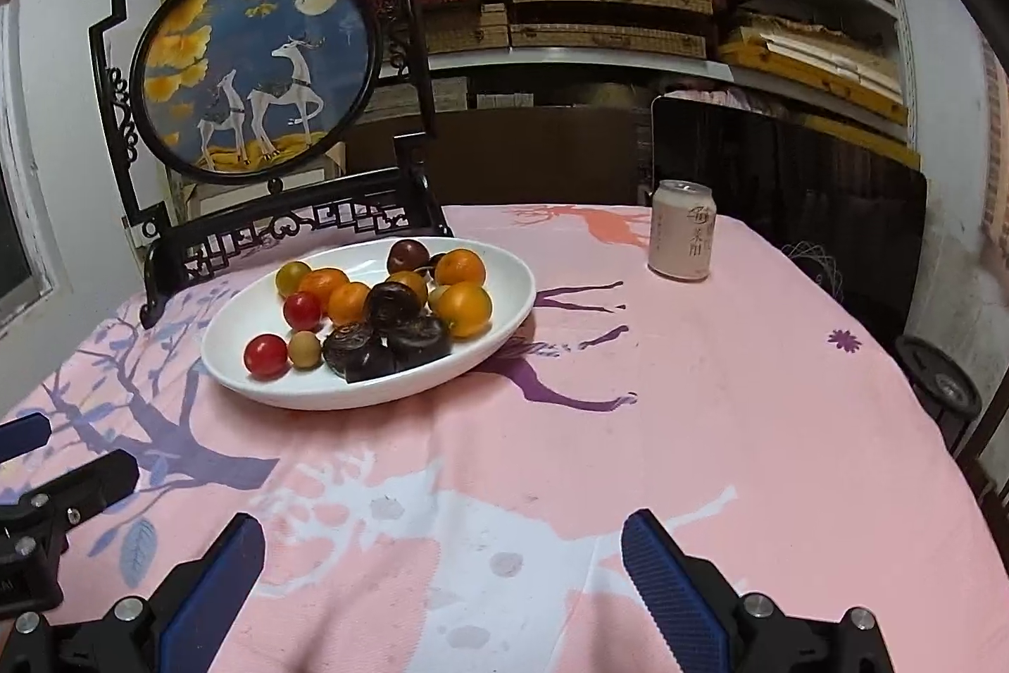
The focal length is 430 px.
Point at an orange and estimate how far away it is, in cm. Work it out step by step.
Position in the image: (461, 264)
Endpoints: (436, 266), (484, 267)
Span in pixels = √((484 − 436)² + (267 − 266)²) = 48 px
Physical span ≈ 3.8 cm
Depth = focal length × physical span / span in pixels = 430 × 3.8 / 48 = 34.0 cm
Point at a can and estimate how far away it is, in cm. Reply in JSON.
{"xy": [684, 210], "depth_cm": 32.2}
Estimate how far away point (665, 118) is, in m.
0.794
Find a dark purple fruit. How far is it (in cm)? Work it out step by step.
Position in the image: (391, 302)
Endpoints: (364, 317), (413, 292)
Span in pixels = √((413 − 364)² + (317 − 292)²) = 55 px
Physical span ≈ 3.9 cm
Depth = focal length × physical span / span in pixels = 430 × 3.9 / 55 = 30.5 cm
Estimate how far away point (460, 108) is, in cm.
101.9
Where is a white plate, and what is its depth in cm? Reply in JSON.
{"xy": [250, 315], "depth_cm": 34.7}
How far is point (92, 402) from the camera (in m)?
0.312
